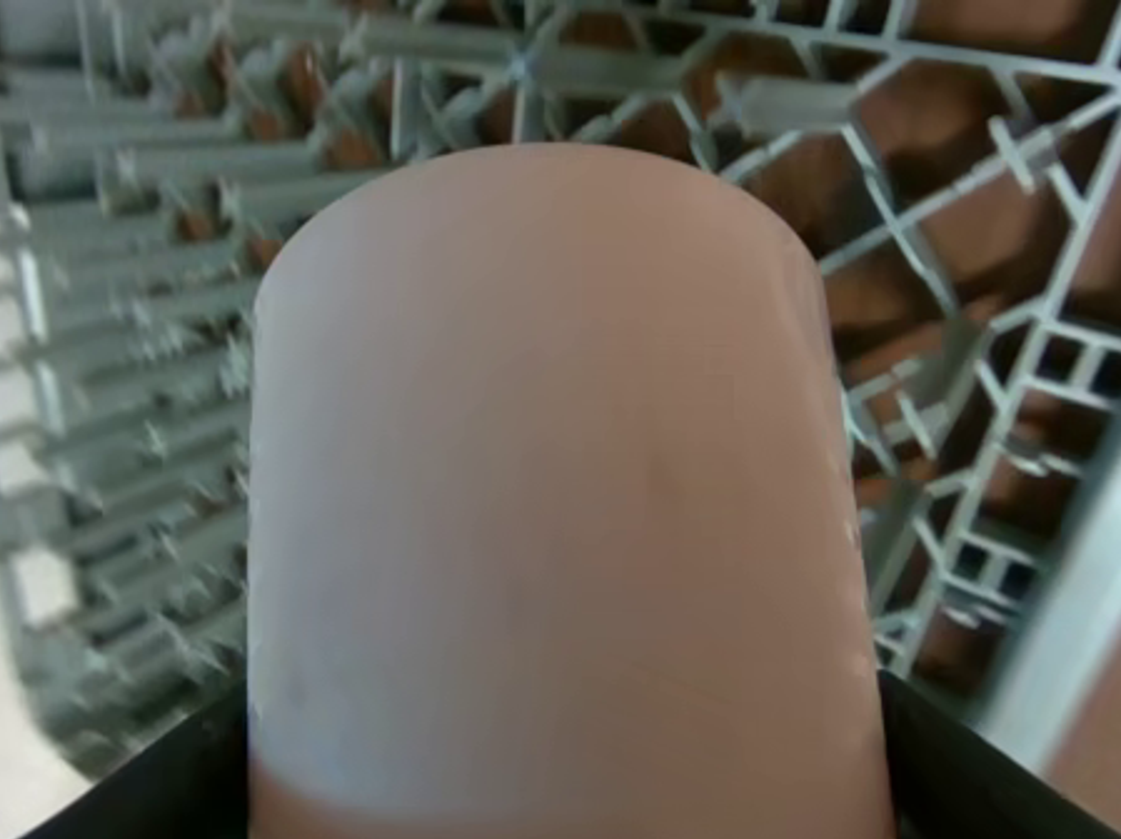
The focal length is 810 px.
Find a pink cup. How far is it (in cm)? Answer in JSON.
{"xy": [560, 503], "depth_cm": 6.8}
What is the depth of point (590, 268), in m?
0.073
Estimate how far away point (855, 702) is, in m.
0.075
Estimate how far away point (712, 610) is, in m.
0.068
